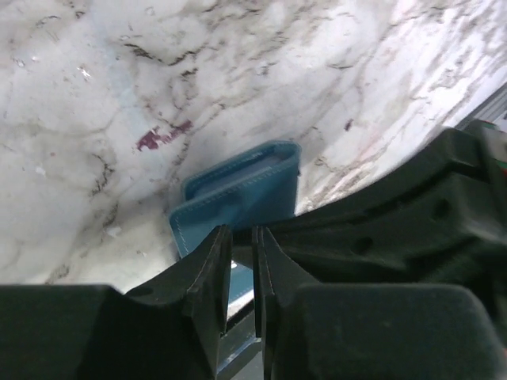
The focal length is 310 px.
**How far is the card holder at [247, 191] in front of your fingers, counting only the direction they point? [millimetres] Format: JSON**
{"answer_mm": 23}

